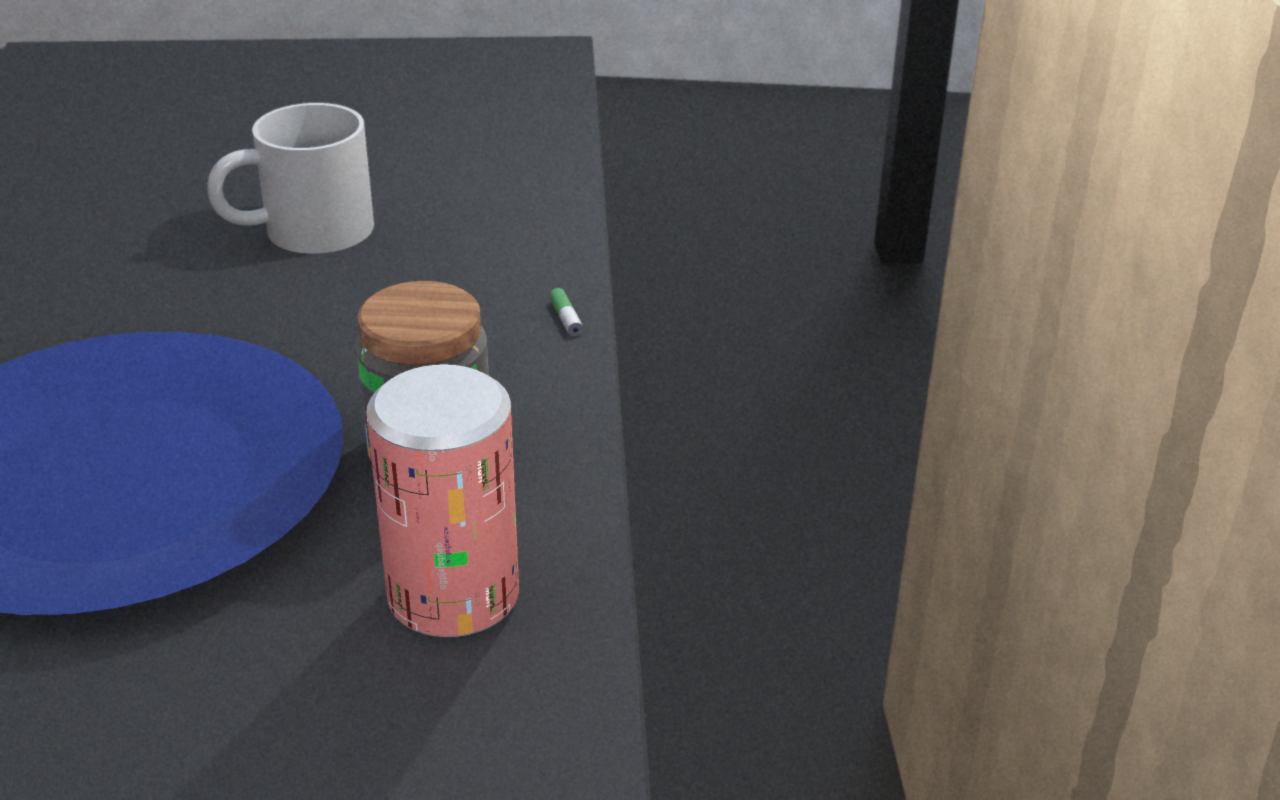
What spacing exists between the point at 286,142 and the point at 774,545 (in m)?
1.23

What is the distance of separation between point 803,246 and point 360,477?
2.08 metres

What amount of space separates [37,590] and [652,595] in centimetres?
136.7

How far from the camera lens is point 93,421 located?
89.1 centimetres

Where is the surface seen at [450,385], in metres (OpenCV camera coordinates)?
(-0.088, -0.007, 0.718)

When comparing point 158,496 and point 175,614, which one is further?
point 158,496

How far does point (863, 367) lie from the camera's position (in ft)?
8.32

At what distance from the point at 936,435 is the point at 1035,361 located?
34.9cm

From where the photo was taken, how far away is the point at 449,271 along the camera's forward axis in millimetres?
1043

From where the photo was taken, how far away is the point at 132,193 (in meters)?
1.13

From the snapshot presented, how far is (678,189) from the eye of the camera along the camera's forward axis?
304.5 centimetres

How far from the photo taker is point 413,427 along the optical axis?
27.18 inches

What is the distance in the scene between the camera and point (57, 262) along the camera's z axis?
1047mm

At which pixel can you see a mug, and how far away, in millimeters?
[305, 180], 1028 millimeters

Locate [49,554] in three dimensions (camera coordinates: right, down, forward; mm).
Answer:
(-305, 80, 796)

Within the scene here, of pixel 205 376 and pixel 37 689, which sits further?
pixel 205 376

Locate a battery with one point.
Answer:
(566, 312)

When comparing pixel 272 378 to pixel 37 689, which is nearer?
pixel 37 689

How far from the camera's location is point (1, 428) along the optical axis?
2.881ft
